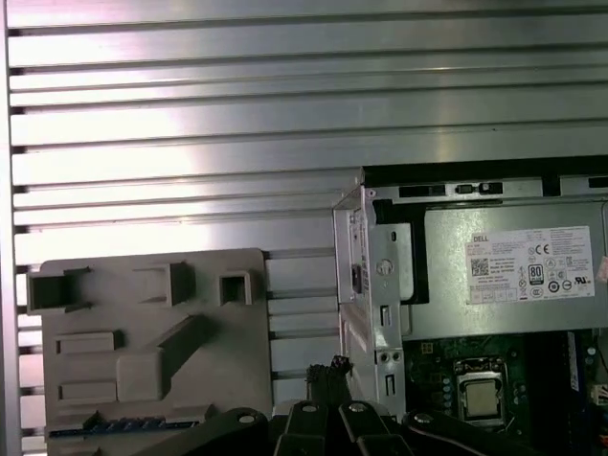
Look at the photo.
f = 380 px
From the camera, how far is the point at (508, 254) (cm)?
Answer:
22.5 centimetres
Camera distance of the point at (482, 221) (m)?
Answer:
0.225 metres
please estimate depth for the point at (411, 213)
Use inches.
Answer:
8.4 inches
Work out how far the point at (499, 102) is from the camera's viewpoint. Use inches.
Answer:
15.3 inches
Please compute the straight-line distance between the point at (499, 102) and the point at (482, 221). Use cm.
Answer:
22.8 centimetres
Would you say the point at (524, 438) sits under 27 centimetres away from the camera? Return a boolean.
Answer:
false
